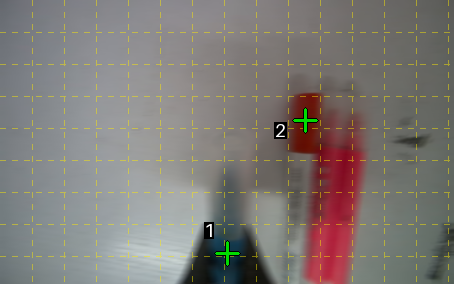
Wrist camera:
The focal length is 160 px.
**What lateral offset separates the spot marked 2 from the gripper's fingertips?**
right: 2.2 in

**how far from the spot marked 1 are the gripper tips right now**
1.0 in

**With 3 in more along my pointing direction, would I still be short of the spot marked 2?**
nope

